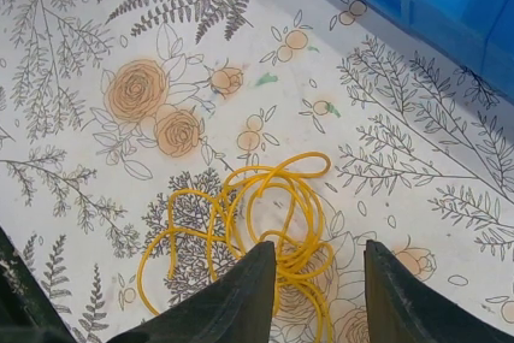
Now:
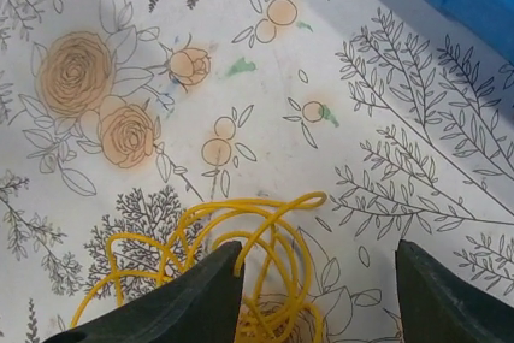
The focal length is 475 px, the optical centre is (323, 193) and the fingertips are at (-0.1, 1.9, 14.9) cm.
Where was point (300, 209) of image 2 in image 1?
[313, 178]
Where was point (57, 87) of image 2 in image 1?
[121, 100]
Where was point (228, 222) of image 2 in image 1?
[257, 190]
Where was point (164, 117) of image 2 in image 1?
[207, 118]
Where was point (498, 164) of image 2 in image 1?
[456, 136]
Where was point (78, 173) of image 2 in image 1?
[138, 163]
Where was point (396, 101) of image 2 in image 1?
[381, 97]
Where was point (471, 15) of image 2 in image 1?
[427, 28]
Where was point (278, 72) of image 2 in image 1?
[294, 82]
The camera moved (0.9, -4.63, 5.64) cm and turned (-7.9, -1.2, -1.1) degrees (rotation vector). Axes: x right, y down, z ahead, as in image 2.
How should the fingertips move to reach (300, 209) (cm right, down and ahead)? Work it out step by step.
Match in image 1: (313, 178)
Lens distortion: small
Without the rotation = (313, 178) rotated by (7.9, 1.2, 1.1) degrees = (324, 112)
Parallax in y = 112 - 209 = -97 px
Pixels from centre = 112 - 193 = -81 px
Depth = (focal length * move down - pixels from centre * move ahead) / parallax = (475 * (-4.63) - (-81) * 5.64) / (-97) = (-2199.25 - (-456.84)) / (-97) = -1742.41 / (-97) = 18.0 cm
Right of the camera = (x - centre x) * depth / focal length = (300 - 323) * 18.0 / 475 = -0.9 cm
Down from the camera = (y - centre y) * depth / focal length = (209 - 193) * 18.0 / 475 = 0.6 cm
From the fingertips = (right, down, depth) - fingertips = (-0.9, 0.6, 18.0) - (-0.1, 1.9, 14.9) = (-0.8, -1.3, 3.1) cm
If I closed now, would that point be between the fingertips? no
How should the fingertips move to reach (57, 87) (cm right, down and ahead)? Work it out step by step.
Match in image 1: (121, 100)
Lens distortion: small
Without the rotation = (121, 100) rotated by (7.9, 1.2, 1.1) degrees = (128, 27)
Parallax in x = 128 - 57 = 71 px
Pixels from centre = 128 - 323 = -195 px
Depth = (focal length * move right - pixels from centre * move ahead) / parallax = (475 * 0.9 - (-195) * 5.64) / 71 = (427.5 - (-1099.8)) / 71 = 1527.3 / 71 = 21.5 cm
Right of the camera ≈ -12.2 cm
Down from the camera ≈ -4.9 cm
From the fingertips = (right, down, depth) - fingertips = (-12.2, -4.9, 21.5) - (-0.1, 1.9, 14.9) = (-12.1, -6.8, 6.6) cm
If I closed now, would that point be between the fingertips? no
